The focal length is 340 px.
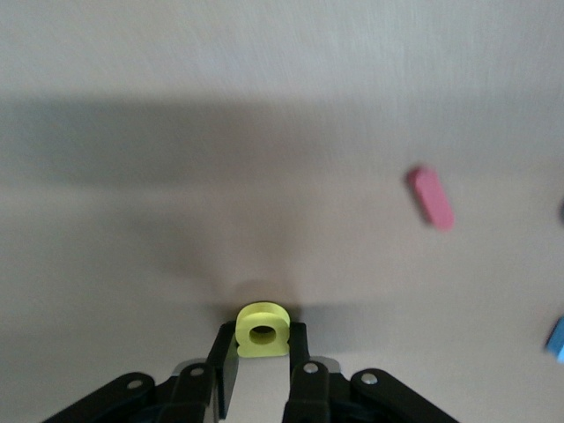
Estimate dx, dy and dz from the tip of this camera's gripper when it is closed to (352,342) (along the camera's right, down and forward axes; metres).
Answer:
(0.044, 0.000, 0.003)

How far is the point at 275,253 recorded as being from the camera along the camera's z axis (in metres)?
0.146

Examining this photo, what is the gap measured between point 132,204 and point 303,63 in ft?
0.275

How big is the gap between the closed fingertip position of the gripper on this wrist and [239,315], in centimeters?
2.5

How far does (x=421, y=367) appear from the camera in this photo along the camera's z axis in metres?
0.177

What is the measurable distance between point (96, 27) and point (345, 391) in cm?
14.5

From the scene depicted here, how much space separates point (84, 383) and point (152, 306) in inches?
2.26

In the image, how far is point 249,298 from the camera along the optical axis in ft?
0.504

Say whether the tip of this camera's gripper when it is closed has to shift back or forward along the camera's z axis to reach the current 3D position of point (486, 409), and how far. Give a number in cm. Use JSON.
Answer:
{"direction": "forward", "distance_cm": 2.9}

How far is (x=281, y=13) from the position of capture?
0.374 feet

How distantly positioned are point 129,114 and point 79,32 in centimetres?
2.9

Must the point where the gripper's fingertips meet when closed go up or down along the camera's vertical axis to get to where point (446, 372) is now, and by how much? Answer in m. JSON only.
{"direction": "down", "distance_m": 0.021}

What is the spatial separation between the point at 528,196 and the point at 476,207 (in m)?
0.023

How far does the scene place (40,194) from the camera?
0.130m

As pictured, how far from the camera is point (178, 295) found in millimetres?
150

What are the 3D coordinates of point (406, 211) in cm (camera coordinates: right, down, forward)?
(5.1, -0.2, 14.3)

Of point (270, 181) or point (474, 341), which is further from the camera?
point (474, 341)

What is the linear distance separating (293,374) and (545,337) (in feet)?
0.478

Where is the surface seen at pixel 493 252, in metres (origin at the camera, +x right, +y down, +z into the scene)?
(0.095, 0.017, 0.154)

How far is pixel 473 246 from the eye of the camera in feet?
0.499

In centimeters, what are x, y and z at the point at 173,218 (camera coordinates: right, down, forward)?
(-4.5, 0.1, 13.7)

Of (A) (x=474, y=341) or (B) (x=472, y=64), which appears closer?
(B) (x=472, y=64)

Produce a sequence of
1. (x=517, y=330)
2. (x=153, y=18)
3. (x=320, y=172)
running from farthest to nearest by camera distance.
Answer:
(x=517, y=330)
(x=320, y=172)
(x=153, y=18)

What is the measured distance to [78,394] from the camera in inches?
6.53

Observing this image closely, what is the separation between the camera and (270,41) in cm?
11.7

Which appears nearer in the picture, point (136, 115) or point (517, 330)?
point (136, 115)

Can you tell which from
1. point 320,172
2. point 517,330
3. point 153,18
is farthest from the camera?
point 517,330
